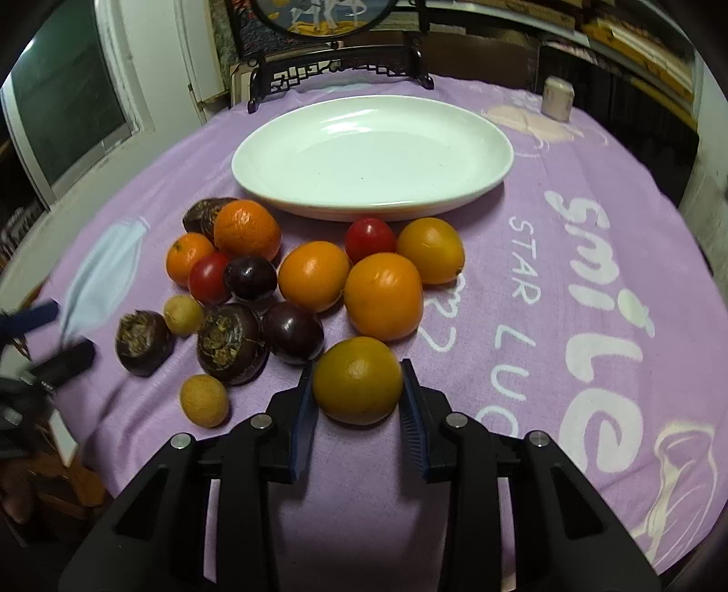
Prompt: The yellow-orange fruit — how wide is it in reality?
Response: 1.4 inches.

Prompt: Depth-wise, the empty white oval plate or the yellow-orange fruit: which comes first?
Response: The yellow-orange fruit.

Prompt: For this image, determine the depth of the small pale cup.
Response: 12.9 inches.

